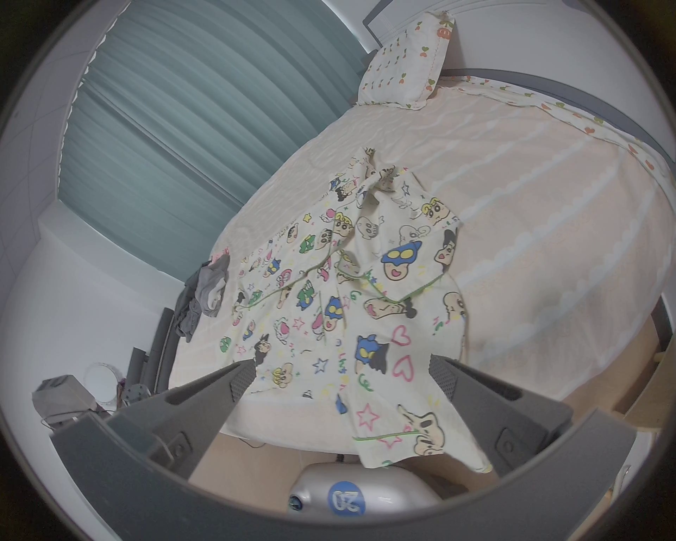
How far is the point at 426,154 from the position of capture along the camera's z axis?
0.973 ft

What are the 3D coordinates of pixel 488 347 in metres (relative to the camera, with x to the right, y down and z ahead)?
(0.139, 0.071, 0.130)

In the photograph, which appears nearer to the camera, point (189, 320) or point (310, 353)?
point (310, 353)

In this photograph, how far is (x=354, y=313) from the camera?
0.22 m

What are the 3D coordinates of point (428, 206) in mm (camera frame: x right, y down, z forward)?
(127, -90, 231)

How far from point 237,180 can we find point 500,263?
1.87 meters

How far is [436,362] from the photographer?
81 millimetres

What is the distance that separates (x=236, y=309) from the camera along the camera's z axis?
16.72 inches

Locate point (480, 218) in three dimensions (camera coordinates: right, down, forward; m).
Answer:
(0.178, -0.065, 0.186)

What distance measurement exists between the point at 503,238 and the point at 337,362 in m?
0.25

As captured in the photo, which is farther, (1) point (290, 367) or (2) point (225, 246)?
(2) point (225, 246)

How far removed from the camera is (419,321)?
0.574ft

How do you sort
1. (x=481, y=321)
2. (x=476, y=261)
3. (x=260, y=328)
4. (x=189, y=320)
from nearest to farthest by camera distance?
(x=481, y=321)
(x=476, y=261)
(x=260, y=328)
(x=189, y=320)

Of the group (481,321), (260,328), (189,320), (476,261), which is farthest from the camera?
(189,320)

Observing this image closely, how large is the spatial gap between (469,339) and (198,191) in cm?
207.8

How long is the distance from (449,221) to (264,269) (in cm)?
43.0

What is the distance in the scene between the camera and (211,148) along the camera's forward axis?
1169mm

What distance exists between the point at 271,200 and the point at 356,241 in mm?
742

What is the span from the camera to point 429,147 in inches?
11.95

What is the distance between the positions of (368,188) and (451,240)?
0.17 meters

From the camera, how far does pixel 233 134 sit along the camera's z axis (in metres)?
1.14

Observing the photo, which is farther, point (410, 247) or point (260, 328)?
point (260, 328)

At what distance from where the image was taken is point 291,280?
0.36m
